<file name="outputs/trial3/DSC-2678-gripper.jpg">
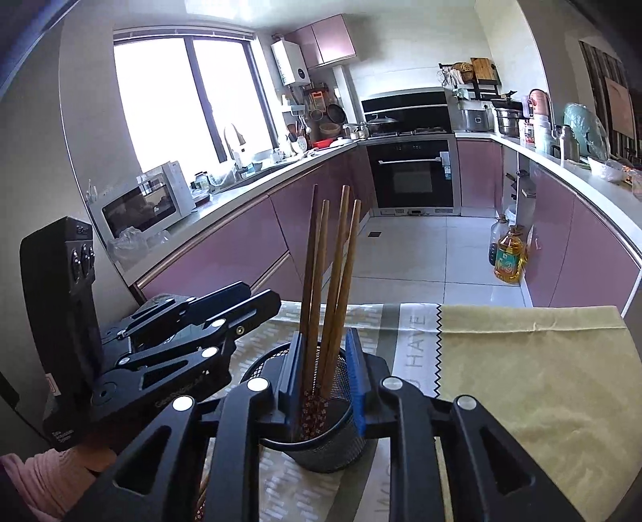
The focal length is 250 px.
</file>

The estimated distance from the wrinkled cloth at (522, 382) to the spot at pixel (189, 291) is 34.7 in.
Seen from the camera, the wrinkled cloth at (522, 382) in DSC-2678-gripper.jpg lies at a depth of 6.8 in.
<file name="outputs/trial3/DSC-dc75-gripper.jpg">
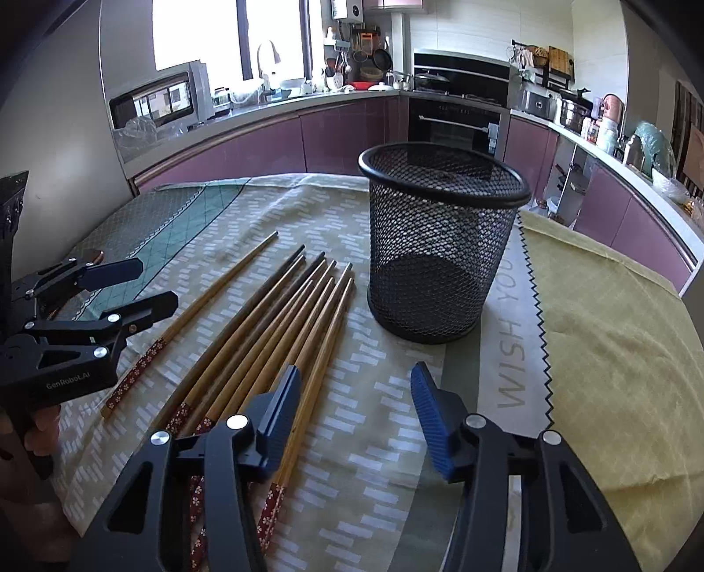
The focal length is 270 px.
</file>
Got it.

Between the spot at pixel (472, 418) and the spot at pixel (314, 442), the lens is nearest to the spot at pixel (472, 418).
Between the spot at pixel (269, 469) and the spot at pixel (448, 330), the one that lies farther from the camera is the spot at pixel (448, 330).
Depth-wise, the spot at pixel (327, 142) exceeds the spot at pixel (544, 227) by 36.1 in.
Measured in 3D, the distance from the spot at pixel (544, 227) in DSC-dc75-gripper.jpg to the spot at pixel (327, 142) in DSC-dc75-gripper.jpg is 47.6 in.
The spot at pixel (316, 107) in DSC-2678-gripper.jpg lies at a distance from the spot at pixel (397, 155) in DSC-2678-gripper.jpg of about 42.6 in.
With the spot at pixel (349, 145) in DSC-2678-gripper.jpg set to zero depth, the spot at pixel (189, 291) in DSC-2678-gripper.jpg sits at -44.7 in.
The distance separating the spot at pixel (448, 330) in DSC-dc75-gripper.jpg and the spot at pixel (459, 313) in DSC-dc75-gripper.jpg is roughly 0.5 in.
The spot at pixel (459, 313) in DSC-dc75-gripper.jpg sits 5.7 in from the camera.
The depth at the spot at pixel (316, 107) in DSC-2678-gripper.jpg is 87.7 in.
